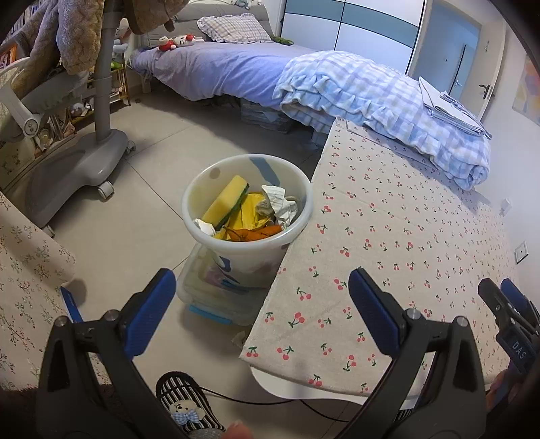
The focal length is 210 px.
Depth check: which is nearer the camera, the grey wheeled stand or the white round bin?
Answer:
The white round bin
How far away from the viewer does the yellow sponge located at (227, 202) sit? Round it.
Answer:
Approximately 12 in
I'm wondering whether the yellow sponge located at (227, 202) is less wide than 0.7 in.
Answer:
Nope
